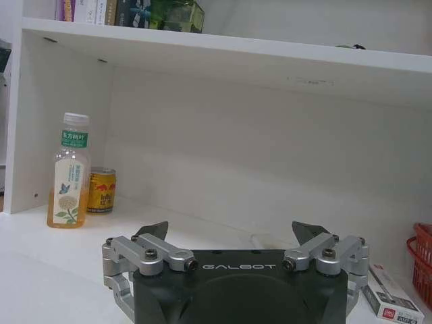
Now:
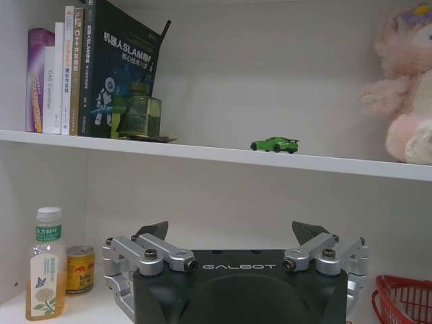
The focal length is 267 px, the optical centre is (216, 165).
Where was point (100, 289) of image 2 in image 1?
[120, 213]
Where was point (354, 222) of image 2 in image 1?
[397, 166]
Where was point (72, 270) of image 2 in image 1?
[94, 187]
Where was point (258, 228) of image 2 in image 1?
[290, 166]
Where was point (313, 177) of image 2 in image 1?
[359, 115]
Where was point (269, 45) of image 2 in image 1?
out of view
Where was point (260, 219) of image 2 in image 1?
[294, 156]
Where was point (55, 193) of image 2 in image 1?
[79, 110]
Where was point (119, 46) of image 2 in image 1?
out of view
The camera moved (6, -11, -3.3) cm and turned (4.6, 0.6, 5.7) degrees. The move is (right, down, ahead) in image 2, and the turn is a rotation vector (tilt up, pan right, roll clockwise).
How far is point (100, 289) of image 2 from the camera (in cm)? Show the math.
Match in image 1: (120, 213)
Lens distortion: small
Without the rotation = (120, 213) rotated by (-4.6, -0.6, -5.7) degrees = (121, 245)
Parallax in y = 245 - 289 = -44 px
Pixels from centre = 245 - 165 = 80 px
Depth = (focal length * move down - pixels from centre * move ahead) / parallax = (267 * (-11) - 80 * (-3.3)) / (-44) = (-2937 - (-264)) / (-44) = -2673 / (-44) = 60.8 cm
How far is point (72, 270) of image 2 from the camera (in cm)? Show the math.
Match in image 1: (94, 187)
Lens distortion: small
Without the rotation = (94, 187) rotated by (-4.6, -0.6, -5.7) degrees = (93, 221)
Parallax in y = 221 - 270 = -49 px
Pixels from centre = 221 - 165 = 56 px
Depth = (focal length * move down - pixels from centre * move ahead) / parallax = (267 * (-11) - 56 * (-3.3)) / (-49) = (-2937 - (-184.8)) / (-49) = -2752.2 / (-49) = 56.2 cm
